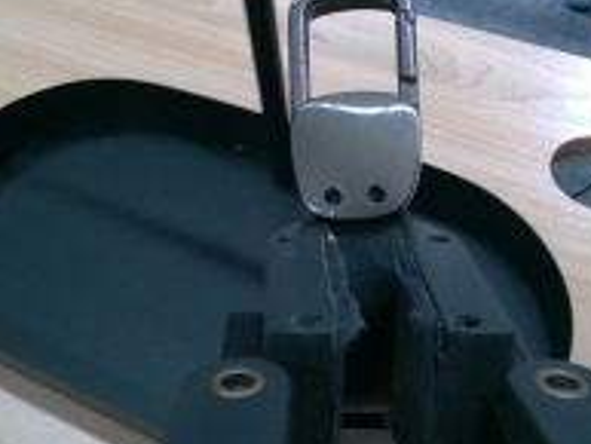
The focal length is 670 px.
Tell me which of the spot at (564, 93) and the spot at (10, 323) sits nearer to the lens. Reply in plain English.
I'd say the spot at (10, 323).
depth of the spot at (577, 169)
(Unit: centimeters) Reply in plain English.
The depth is 34.9 cm.
Camera-to-spot at (344, 237) range? (Unit: centimeters) Reply in plain English.
Close to 11.8 cm.
Estimate how far from the lens the spot at (564, 38) is. (Unit: centimeters) Reply in plain English.
Somewhere near 138.9 cm.
Tell me the distance from the viewpoint to the spot at (414, 405). (Unit: centimeters) Reply in plain English.
8.3 cm or so.
Guess how far the spot at (65, 71) is from the lens. (Unit: centimeters) Reply in plain English.
The spot at (65, 71) sits about 40.8 cm away.
